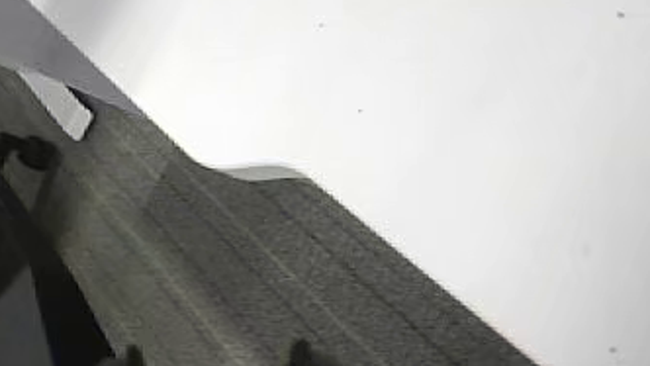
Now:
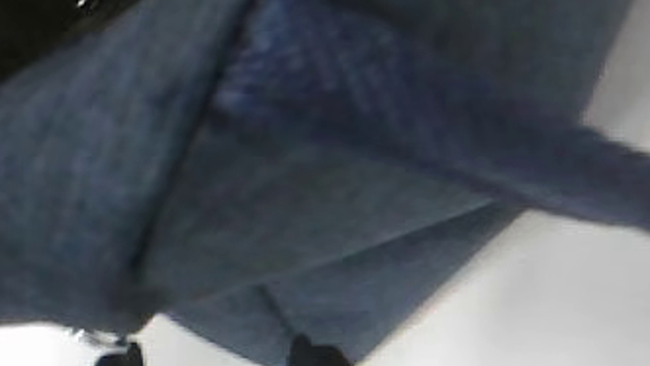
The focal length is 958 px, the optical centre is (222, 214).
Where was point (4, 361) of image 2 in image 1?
[609, 74]
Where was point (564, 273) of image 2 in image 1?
out of view
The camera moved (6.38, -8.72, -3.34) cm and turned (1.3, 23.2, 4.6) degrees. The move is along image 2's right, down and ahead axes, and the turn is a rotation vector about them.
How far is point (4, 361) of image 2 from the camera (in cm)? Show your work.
In image 1: (609, 74)
Lens distortion: small
Without the rotation = (609, 74) rotated by (-1.3, -23.2, -4.6) degrees = (191, 92)
Parallax in y = 92 − 361 = -269 px
Pixels from centre = 92 − 214 = -122 px
Depth = (focal length × move down − pixels from centre × move ahead) / parallax = (958 × (-8.72) − (-122) × (-3.34)) / (-269) = (-8353.76 − 407.48) / (-269) = -8761.24 / (-269) = 32.6 cm
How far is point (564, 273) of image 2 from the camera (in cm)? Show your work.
In image 1: out of view, so can't triangulate
Depth ≈ 25.3 cm
